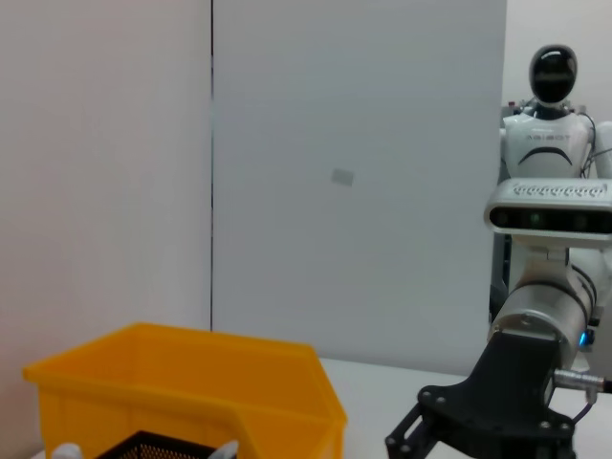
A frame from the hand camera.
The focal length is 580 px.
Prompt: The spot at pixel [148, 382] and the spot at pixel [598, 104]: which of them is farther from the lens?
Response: the spot at pixel [598, 104]

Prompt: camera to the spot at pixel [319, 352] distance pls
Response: 84.6 centimeters

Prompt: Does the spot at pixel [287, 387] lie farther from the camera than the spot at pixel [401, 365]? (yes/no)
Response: no

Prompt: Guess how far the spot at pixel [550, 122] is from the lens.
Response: 213.1 centimeters

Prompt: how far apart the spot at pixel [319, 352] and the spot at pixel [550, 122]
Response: 165.9 centimeters

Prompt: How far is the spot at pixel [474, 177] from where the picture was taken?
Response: 76.4 centimeters

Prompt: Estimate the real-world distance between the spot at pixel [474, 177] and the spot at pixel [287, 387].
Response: 40.7 centimeters

